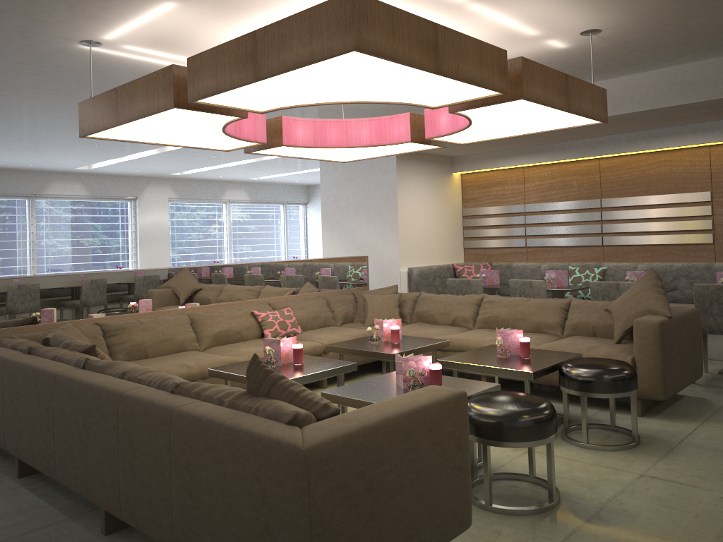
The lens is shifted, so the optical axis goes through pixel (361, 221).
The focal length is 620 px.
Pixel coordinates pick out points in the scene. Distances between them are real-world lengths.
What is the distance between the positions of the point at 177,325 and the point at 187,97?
201 cm

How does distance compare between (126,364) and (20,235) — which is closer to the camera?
(126,364)

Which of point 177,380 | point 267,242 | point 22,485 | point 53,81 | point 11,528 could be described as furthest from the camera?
point 267,242

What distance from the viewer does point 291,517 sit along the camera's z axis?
1714mm

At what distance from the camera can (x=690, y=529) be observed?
2450 millimetres

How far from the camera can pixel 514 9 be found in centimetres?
366

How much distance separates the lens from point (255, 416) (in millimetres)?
2002

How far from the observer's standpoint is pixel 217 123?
12.2ft

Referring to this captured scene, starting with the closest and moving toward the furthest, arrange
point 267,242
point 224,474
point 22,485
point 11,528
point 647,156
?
point 224,474 → point 11,528 → point 22,485 → point 647,156 → point 267,242

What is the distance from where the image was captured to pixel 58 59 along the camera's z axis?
4327mm

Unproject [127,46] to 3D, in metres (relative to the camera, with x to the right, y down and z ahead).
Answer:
(-1.54, -1.15, 4.10)

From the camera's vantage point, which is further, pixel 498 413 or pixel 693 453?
pixel 693 453

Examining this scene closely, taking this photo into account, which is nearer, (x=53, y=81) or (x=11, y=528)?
(x=11, y=528)

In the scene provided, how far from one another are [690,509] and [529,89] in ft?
6.89

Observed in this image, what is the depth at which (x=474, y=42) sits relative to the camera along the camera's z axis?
2.95 m

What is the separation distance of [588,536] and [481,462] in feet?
2.66

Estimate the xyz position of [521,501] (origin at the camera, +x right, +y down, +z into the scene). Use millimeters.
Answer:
(707, 1237, 2761)

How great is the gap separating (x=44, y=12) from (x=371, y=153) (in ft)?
8.68

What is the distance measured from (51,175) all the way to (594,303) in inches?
362

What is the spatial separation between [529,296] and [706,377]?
5.01 ft

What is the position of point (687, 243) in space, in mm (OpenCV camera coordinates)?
(3218, 217, 6164)

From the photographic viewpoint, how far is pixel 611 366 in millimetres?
3441

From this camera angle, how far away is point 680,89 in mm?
5014
